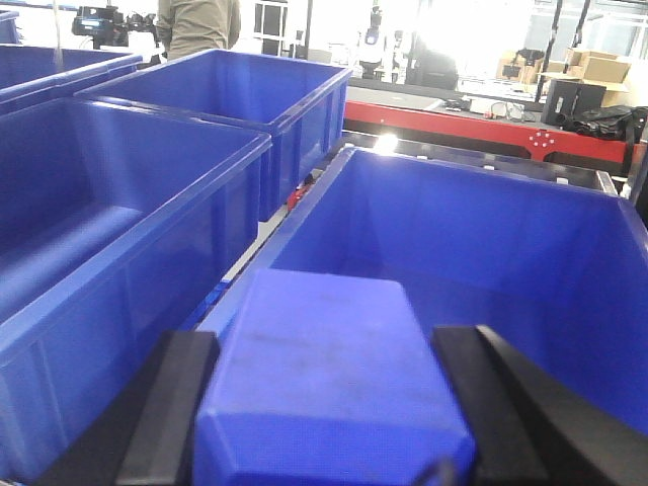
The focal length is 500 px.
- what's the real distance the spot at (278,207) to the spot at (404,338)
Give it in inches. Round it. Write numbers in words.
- twenty-seven inches
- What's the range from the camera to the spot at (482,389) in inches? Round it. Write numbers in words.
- four inches
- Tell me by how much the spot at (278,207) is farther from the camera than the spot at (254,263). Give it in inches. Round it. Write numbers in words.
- fourteen inches
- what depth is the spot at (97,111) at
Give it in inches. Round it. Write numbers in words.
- thirty inches
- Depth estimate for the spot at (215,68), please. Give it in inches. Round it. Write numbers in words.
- forty-three inches
